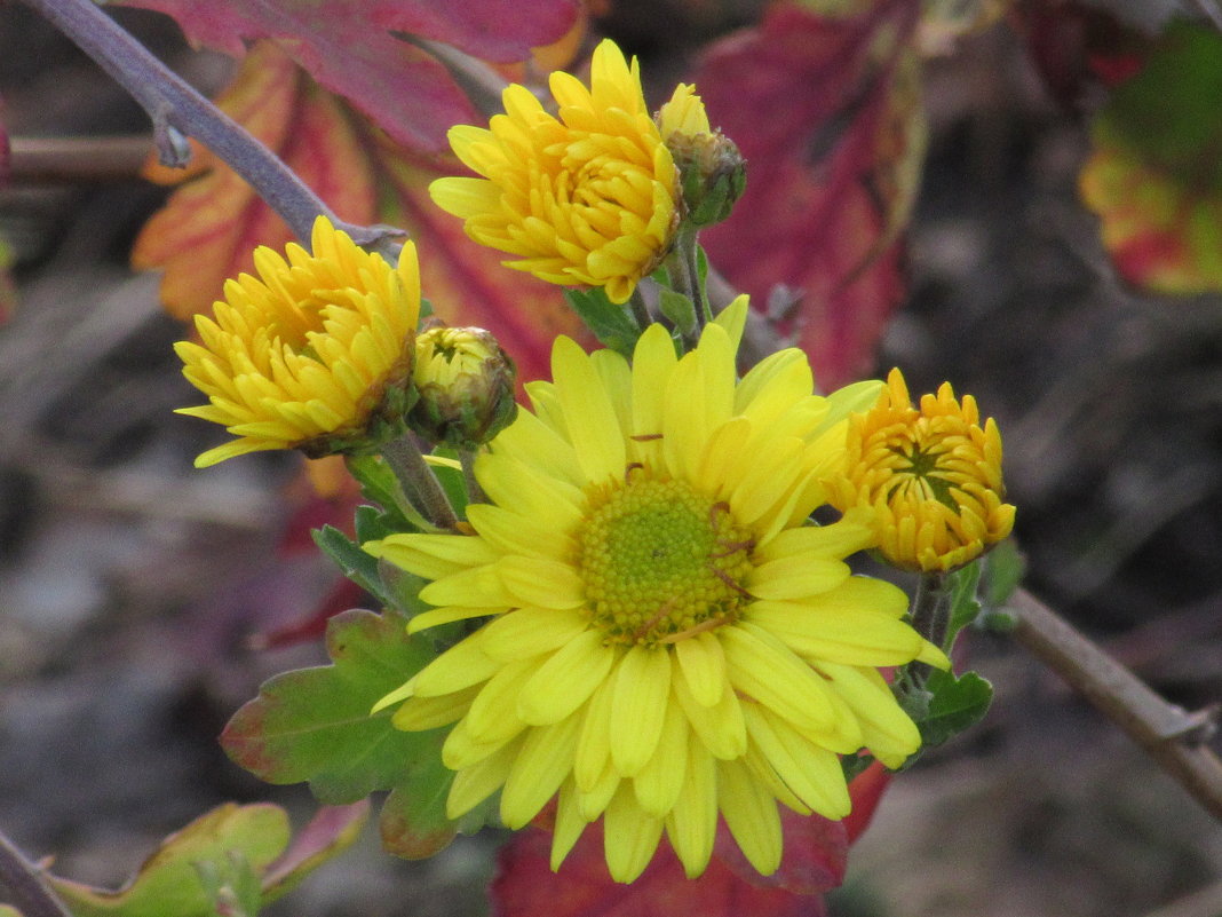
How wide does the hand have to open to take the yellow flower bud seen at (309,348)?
Roughly 1.1 inches.
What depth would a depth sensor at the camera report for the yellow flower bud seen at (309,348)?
It's roughly 7.3 inches from the lens.
